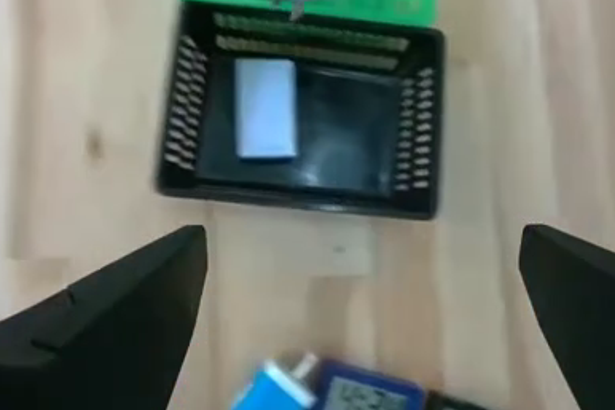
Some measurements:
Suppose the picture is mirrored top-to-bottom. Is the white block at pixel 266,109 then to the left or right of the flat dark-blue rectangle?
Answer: left
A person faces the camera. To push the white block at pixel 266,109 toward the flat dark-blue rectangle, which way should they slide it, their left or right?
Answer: left
